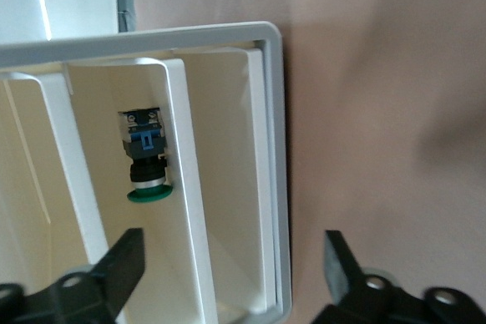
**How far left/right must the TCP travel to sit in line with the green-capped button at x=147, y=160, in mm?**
Should be 82 millimetres to the left.

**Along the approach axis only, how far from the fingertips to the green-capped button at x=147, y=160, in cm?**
Roughly 11.8 centimetres.

